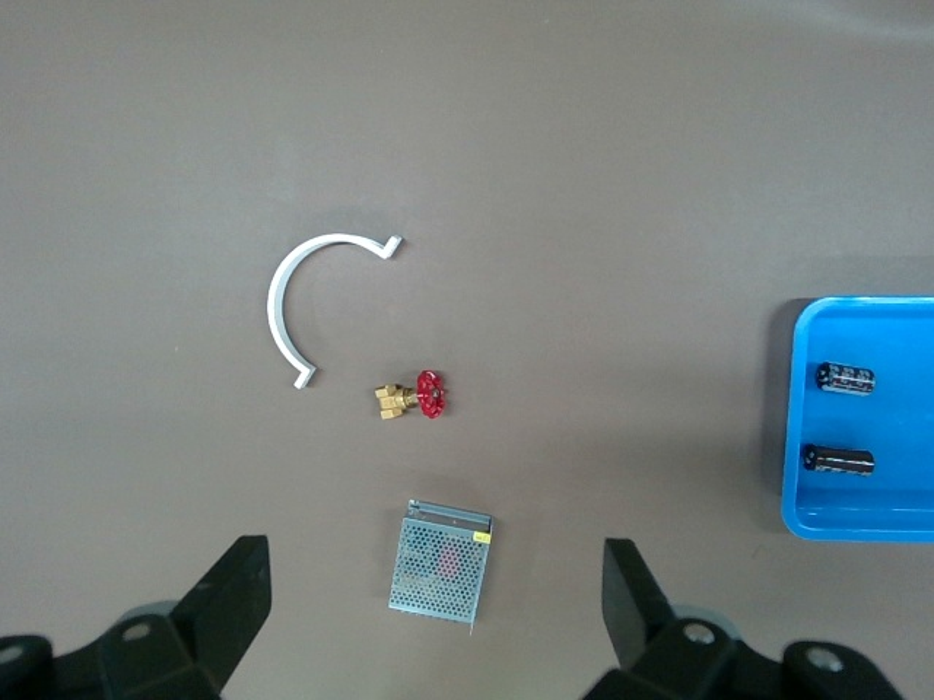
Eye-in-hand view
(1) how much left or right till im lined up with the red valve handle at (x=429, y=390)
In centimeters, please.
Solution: 3.5 centimeters to the left
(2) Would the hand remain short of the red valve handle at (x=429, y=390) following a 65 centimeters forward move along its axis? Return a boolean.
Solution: false
